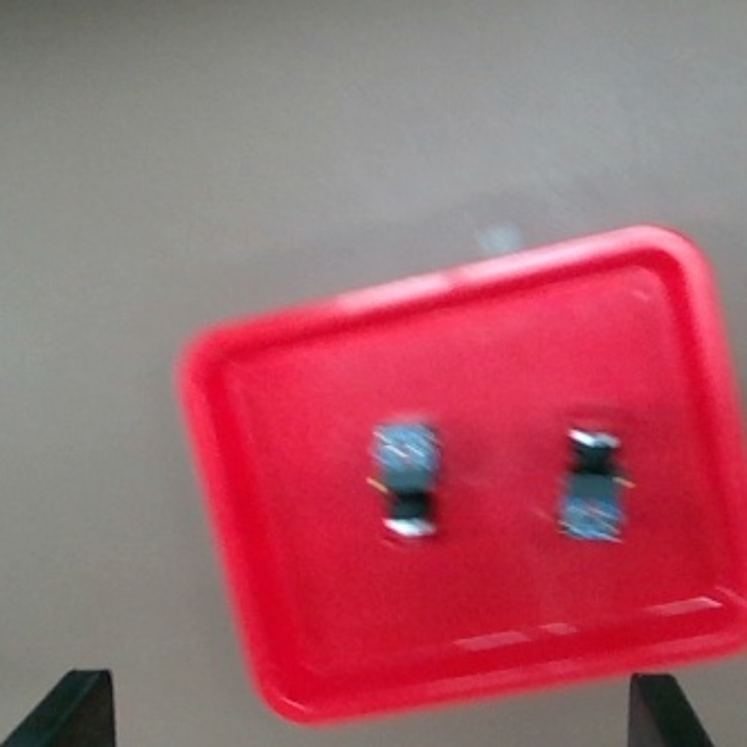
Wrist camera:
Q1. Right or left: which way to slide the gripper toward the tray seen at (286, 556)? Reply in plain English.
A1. With respect to the fingers, the tray seen at (286, 556) is located on the left.

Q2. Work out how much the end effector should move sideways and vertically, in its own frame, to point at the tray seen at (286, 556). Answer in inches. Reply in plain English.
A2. In gripper coordinates, pointing the fingers straight at the tray seen at (286, 556) calls for a shift of 3.5 inches left and 4.2 inches down.

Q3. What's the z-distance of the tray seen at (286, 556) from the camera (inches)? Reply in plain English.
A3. The tray seen at (286, 556) lies at roughly 23.3 inches from the camera.

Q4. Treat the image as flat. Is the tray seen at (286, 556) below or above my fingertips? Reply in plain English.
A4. In the image, the tray seen at (286, 556) is above the fingertips.

